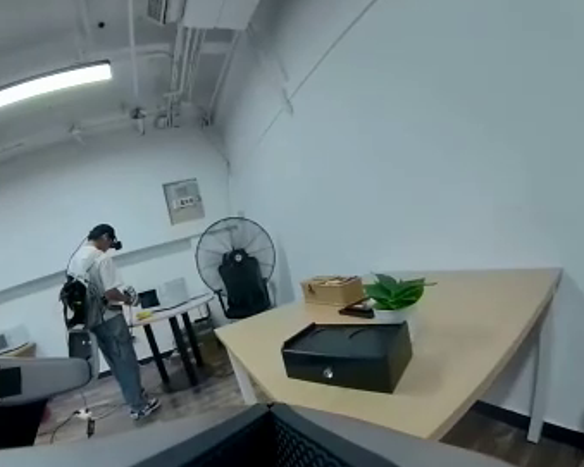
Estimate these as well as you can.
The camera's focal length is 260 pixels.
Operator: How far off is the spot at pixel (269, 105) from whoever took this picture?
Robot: around 2.2 m
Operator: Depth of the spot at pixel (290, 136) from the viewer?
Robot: around 2.0 m
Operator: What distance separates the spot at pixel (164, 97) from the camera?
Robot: around 2.7 m
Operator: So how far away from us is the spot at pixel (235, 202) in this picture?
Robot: around 3.4 m
